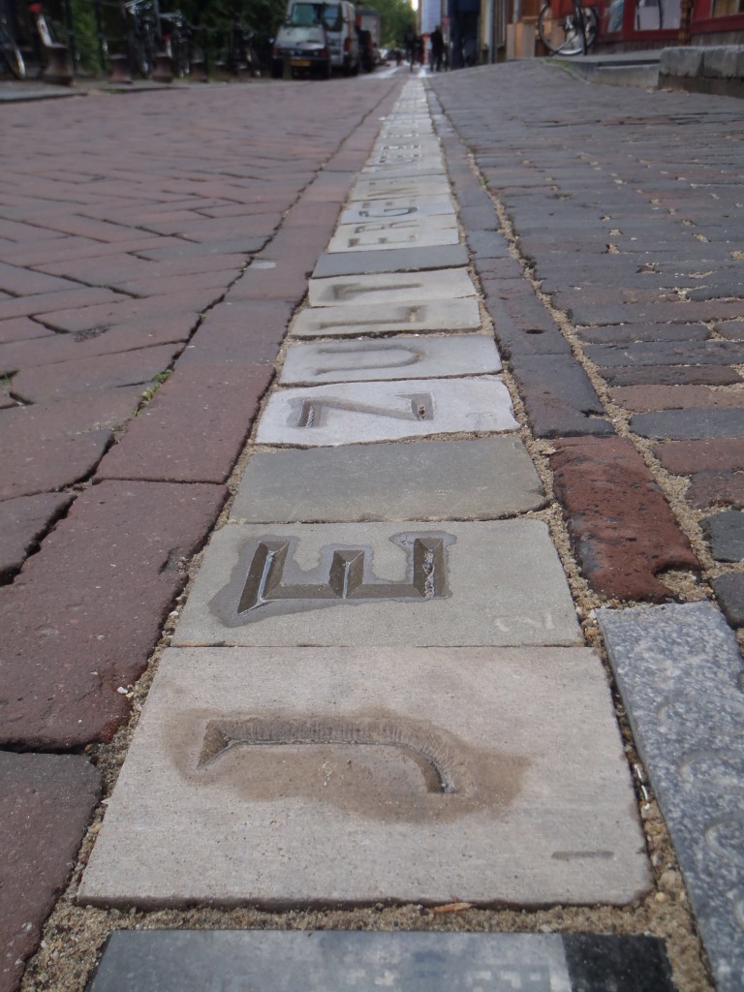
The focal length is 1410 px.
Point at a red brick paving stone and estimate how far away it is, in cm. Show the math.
Position in the image: (128, 311)
Opposite edges: (43, 323), (219, 294)
Apparent size = sqrt((219 - 43)**2 + (323 - 294)**2) = 178 px
Physical size ~ 16.5 cm
Depth = focal length * physical size / apparent size = 1410 * 16.5 / 178 = 130.7 cm
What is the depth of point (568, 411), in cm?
100.7
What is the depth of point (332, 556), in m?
0.840
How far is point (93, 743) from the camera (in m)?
0.724
